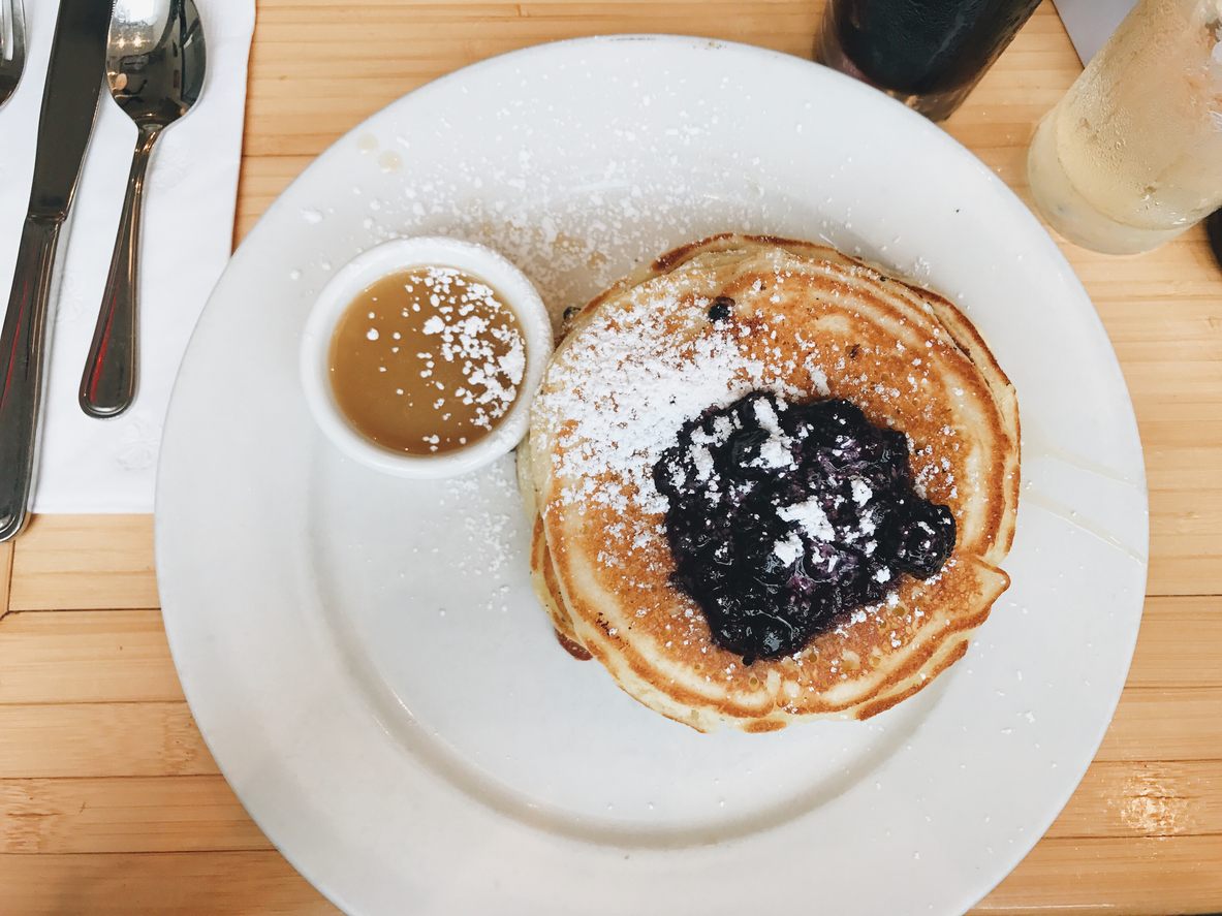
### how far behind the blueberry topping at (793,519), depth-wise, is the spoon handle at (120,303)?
6.5 cm

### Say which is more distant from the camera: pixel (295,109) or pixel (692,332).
pixel (295,109)

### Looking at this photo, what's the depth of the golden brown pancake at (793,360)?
29.0 cm

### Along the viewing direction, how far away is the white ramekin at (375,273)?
30.6 cm

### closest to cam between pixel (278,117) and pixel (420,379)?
pixel (420,379)

